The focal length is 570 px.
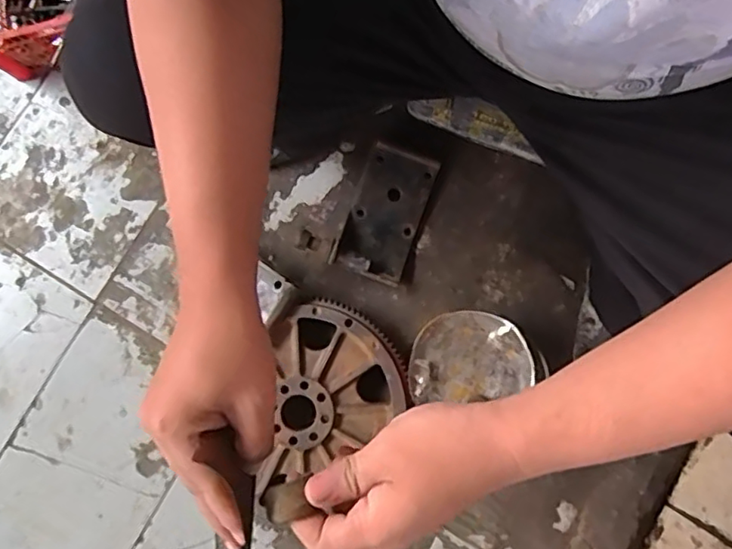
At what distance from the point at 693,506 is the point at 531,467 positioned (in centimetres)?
63.7

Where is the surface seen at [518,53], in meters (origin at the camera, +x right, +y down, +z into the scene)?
(0.115, -0.168, 0.412)

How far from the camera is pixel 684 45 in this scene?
306 mm

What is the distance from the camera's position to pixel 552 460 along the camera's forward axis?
1.095ft

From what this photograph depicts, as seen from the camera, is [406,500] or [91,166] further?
[91,166]

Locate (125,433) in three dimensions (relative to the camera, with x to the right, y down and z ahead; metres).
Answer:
(-0.349, 0.225, 0.877)

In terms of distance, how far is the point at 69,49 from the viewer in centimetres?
43.1

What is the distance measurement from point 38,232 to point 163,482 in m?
0.43

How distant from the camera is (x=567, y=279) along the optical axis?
2.737ft

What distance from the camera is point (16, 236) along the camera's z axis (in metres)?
0.91

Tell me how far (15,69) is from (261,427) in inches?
31.88

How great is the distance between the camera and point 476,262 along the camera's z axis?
2.812ft

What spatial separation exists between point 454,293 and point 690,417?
554 mm

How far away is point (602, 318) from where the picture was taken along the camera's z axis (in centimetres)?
76.1

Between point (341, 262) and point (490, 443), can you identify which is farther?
point (341, 262)

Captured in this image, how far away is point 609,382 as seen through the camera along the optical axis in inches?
13.01

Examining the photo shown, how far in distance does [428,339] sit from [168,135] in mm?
448

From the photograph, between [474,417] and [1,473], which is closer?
[474,417]

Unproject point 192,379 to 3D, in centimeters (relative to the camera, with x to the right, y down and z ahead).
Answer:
(-10.4, 6.1, 35.7)

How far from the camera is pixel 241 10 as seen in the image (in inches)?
14.12

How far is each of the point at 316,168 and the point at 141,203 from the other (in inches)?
10.99
